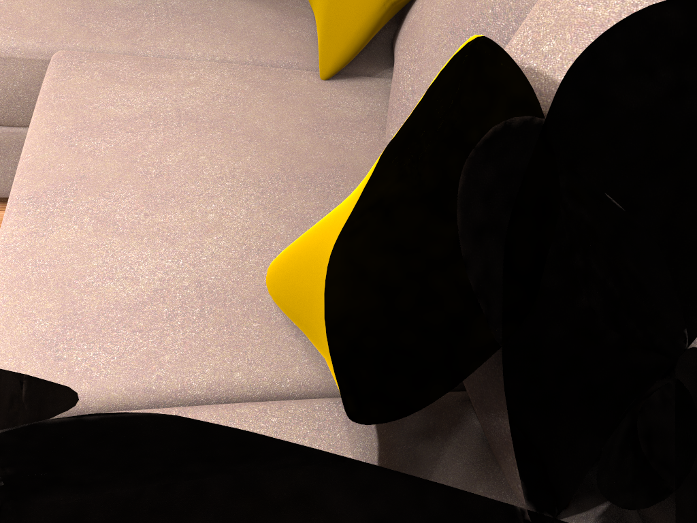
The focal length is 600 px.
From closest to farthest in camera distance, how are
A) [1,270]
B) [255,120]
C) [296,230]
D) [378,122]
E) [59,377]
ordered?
[59,377]
[1,270]
[296,230]
[255,120]
[378,122]

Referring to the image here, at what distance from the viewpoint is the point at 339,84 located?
1596 millimetres

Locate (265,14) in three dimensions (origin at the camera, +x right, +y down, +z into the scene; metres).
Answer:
(-0.24, -0.71, 1.73)

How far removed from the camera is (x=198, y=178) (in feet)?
3.87

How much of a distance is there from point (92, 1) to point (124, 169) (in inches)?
28.2

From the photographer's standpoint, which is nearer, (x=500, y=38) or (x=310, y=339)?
(x=310, y=339)

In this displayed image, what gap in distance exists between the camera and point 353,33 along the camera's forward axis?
5.02 feet

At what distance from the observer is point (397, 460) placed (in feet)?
2.89

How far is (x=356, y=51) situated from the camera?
1.55 metres

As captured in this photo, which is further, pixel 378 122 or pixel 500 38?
pixel 378 122

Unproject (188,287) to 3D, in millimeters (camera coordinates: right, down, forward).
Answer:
(-268, 43, 1009)

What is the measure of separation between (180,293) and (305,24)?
3.51 ft

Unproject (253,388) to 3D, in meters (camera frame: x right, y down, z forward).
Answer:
(-0.15, 0.20, 0.93)

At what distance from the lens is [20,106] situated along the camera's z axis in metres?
1.56

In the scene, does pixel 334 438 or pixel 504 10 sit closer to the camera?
pixel 334 438

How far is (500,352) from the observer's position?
0.87 m

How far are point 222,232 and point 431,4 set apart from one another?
75cm

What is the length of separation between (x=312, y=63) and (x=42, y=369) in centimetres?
110

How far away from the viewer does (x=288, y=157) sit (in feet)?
4.23

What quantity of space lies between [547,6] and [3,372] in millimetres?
1131

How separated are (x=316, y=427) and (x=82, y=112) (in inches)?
34.0

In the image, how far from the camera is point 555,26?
0.92m

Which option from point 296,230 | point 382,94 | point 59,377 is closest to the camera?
point 59,377
